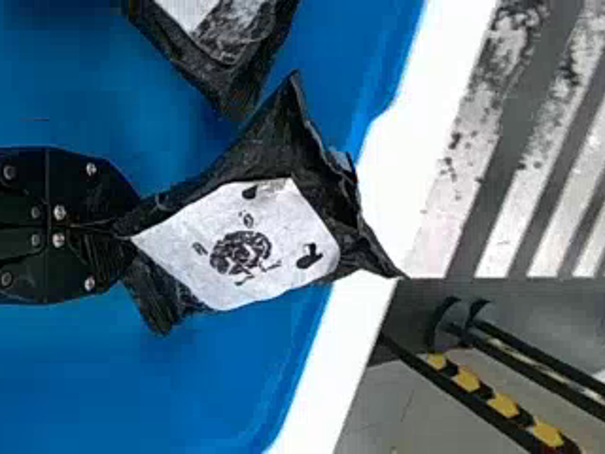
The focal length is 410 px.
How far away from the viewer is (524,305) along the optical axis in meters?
3.026

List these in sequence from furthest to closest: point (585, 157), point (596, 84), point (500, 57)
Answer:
point (585, 157)
point (596, 84)
point (500, 57)

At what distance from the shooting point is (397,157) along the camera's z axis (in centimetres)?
33.6

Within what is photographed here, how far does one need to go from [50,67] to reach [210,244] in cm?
12.1

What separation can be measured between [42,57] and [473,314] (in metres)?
2.609

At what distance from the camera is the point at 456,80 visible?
350 millimetres

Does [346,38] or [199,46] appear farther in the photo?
[346,38]

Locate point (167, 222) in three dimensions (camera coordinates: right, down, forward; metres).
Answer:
(-0.044, -0.001, 0.129)

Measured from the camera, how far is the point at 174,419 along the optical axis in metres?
0.217

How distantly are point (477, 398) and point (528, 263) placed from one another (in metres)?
1.692

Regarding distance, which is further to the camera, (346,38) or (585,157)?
(585,157)

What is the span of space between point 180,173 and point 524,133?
7.411 feet

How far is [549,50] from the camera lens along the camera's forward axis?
1977mm

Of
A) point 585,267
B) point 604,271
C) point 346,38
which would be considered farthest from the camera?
point 604,271

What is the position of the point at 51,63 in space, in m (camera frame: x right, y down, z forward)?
(-0.113, -0.074, 0.174)

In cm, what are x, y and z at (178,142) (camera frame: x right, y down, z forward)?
(-6.9, -4.7, 22.1)

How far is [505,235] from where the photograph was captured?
2412mm

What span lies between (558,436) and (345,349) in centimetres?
205.7

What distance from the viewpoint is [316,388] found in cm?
37.6

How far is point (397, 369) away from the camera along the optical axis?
213.5 centimetres

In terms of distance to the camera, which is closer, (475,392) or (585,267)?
(475,392)

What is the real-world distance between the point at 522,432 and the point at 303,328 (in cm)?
137.3

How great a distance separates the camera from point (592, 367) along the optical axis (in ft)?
17.517
